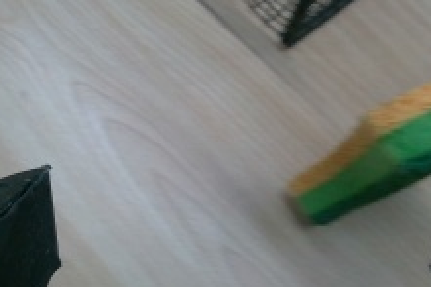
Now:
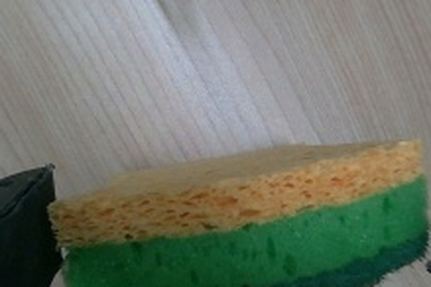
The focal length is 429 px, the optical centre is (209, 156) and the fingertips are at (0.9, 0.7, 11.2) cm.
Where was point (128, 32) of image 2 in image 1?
[257, 90]
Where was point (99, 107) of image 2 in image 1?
[254, 142]
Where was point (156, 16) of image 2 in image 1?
[272, 76]
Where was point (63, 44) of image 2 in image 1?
[215, 105]
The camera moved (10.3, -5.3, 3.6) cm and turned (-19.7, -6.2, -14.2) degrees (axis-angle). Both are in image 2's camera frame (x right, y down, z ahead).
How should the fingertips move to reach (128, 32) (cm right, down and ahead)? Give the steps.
In image 1: (257, 90)
Lens distortion: small
Corrected for the turn = (257, 90) rotated by (19.7, 6.2, 14.2) degrees = (350, -55)
Shift in x = 350 - 128 = 222 px
Pixels from centre = 350 - 209 = 141 px
Depth = (focal length × move right - pixels from centre × move ahead) / shift = (429 × 10.3 - 141 × 3.6) / 222 = (4418.7 - 507.6) / 222 = 3911.1 / 222 = 17.6 cm
Right of the camera = (x - centre x) × depth / focal length = (128 - 209) × 17.6 / 429 = -3.3 cm
Down from the camera = (y - centre y) × depth / focal length = (32 - 156) × 17.6 / 429 = -5.1 cm
Offset = (right, down, depth) - fingertips = (-3.3, -5.1, 17.6) - (0.9, 0.7, 11.2) = (-4.2, -5.8, 6.4) cm
Between the fingers? no
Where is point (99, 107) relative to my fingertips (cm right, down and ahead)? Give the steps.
In image 1: (254, 142)
Lens distortion: small
Corrected for the turn = (254, 142) rotated by (19.7, 6.2, 14.2) degrees = (328, 5)
Shift in x = 328 - 99 = 229 px
Pixels from centre = 328 - 209 = 119 px
Depth = (focal length × move right - pixels from centre × move ahead) / shift = (429 × 10.3 - 119 × 3.6) / 229 = (4418.7 - 428.4) / 229 = 3990.3 / 229 = 17.4 cm
Right of the camera = (x - centre x) × depth / focal length = (99 - 209) × 17.4 / 429 = -4.5 cm
Down from the camera = (y - centre y) × depth / focal length = (107 - 156) × 17.4 / 429 = -2.0 cm
Offset = (right, down, depth) - fingertips = (-4.5, -2.0, 17.4) - (0.9, 0.7, 11.2) = (-5.4, -2.7, 6.2) cm
Between the fingers? no
